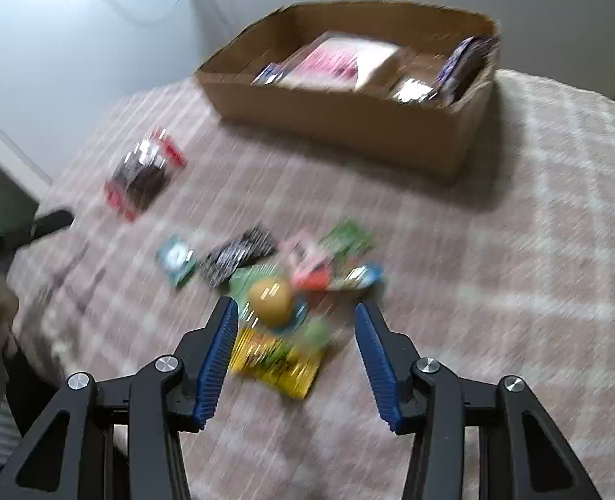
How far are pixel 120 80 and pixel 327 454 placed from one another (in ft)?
2.292

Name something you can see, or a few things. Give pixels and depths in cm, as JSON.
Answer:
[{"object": "black patterned packet", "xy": [235, 256], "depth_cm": 19.3}, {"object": "teal packet", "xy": [177, 259], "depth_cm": 21.4}, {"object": "yellow packet", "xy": [276, 361], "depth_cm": 15.4}]

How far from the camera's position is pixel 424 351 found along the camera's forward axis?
0.142m

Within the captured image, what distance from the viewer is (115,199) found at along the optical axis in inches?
10.44

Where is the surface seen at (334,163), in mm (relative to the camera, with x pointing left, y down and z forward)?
(-20, -64, 224)

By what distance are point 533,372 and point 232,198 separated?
0.238m

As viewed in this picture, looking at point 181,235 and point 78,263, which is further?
point 78,263

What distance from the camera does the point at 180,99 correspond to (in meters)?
0.366

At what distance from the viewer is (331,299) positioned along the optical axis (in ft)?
0.508

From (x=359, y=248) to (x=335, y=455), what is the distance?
118 mm

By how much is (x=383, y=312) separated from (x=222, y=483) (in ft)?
0.443

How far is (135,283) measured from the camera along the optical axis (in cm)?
22.0

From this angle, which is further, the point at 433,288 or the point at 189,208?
the point at 189,208

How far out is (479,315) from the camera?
5.57 inches

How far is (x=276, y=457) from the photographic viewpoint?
134mm

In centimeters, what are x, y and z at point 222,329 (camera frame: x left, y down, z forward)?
(2.7, 2.6, 9.6)

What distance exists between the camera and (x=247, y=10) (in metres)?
0.613

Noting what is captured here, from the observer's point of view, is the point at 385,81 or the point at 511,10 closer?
the point at 385,81
